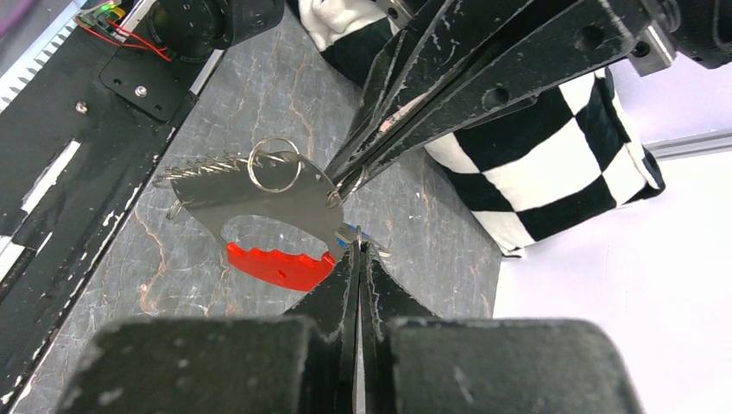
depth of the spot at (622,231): 0.73 m
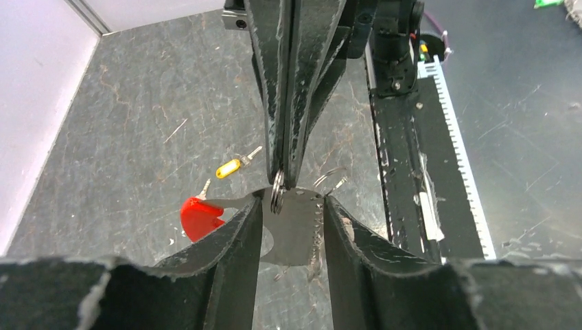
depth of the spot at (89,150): 0.63 m
